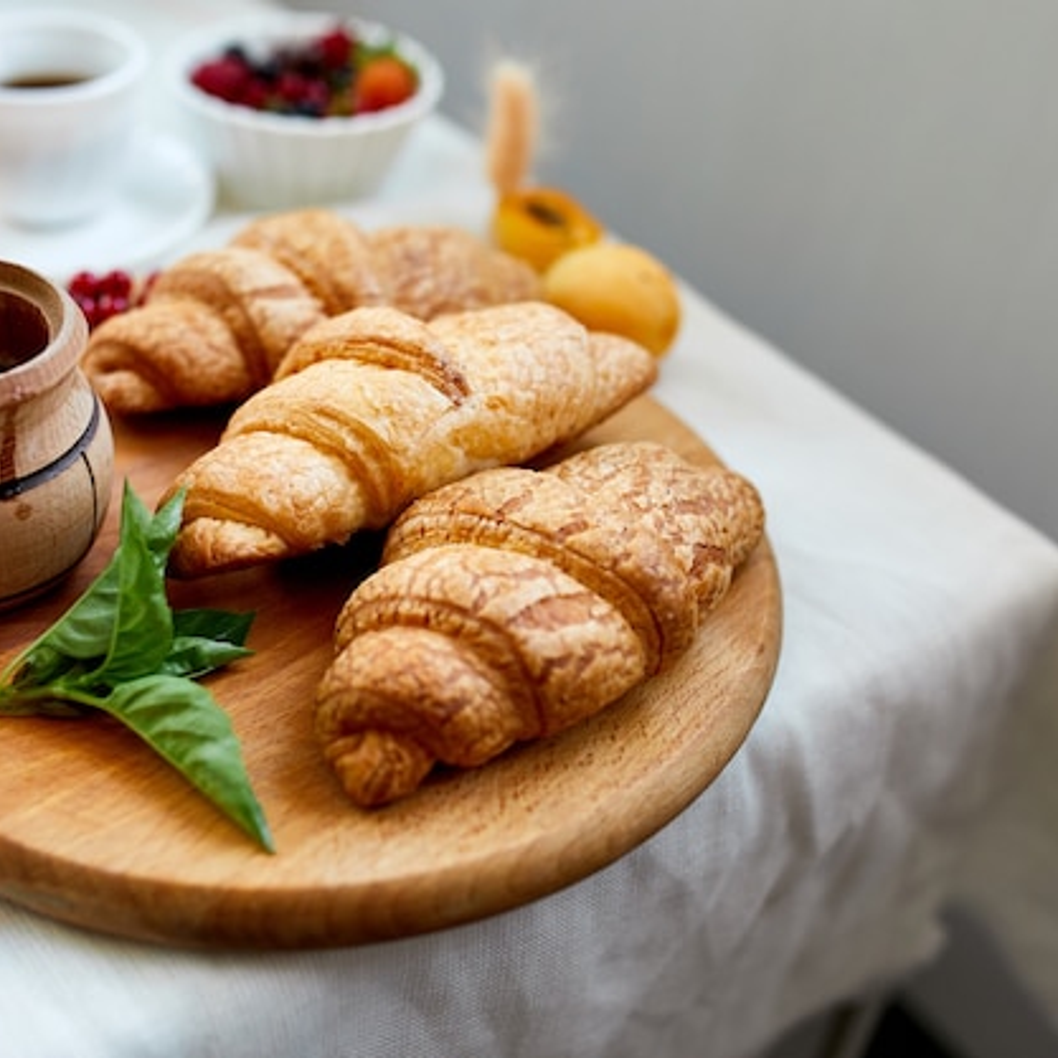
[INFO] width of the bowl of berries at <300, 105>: 99 millimetres
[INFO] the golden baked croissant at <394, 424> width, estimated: 57 millimetres
